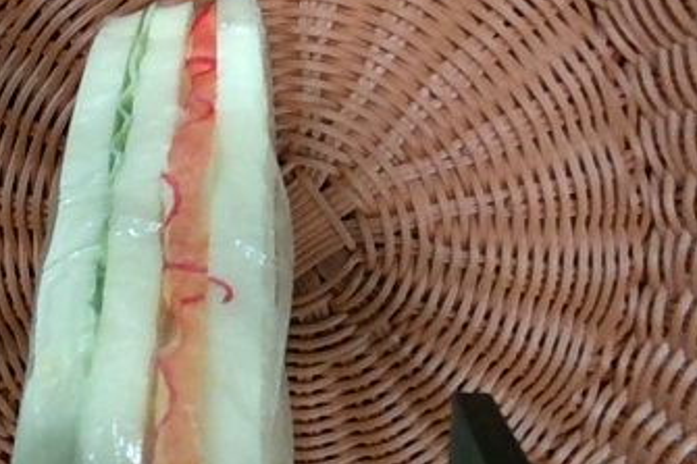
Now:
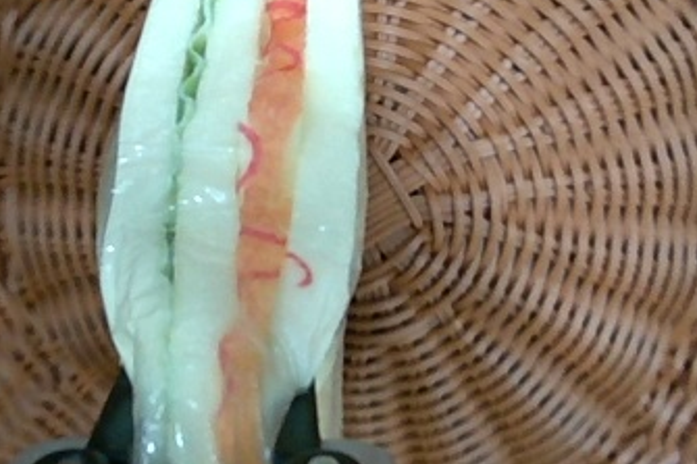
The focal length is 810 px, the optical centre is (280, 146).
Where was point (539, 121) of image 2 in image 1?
[458, 144]
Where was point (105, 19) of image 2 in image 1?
[44, 68]
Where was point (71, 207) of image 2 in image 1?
[22, 247]
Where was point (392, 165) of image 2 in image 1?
[322, 192]
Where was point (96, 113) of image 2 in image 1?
[41, 157]
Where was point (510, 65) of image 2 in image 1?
[427, 93]
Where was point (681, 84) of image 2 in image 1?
[588, 101]
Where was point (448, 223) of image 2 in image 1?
[379, 244]
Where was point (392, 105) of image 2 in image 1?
[319, 136]
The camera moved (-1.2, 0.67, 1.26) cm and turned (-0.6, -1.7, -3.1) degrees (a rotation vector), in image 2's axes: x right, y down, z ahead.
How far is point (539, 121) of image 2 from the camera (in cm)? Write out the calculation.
Same point in image 1: (458, 144)
Lens distortion: small
Without the rotation = (458, 144) rotated by (0.6, 1.7, 3.1) degrees = (483, 146)
Shift in x = 483 - 539 = -56 px
Pixels from centre = 483 - 280 = 203 px
Depth = (focal length * move right - pixels from centre * move ahead) / shift = (810 * (-1.2) - 203 * 1.26) / (-56) = (-972 - 255.78) / (-56) = -1227.78 / (-56) = 21.9 cm
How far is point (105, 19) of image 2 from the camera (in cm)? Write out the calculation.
Same point in image 1: (44, 68)
Lens distortion: small
Without the rotation = (44, 68) rotated by (0.6, 1.7, 3.1) degrees = (74, 48)
Shift in x = 74 - 105 = -31 px
Pixels from centre = 74 - 280 = -206 px
Depth = (focal length * move right - pixels from centre * move ahead) / shift = (810 * (-1.2) - (-206) * 1.26) / (-31) = (-972 - (-259.56)) / (-31) = -712.44 / (-31) = 23.0 cm
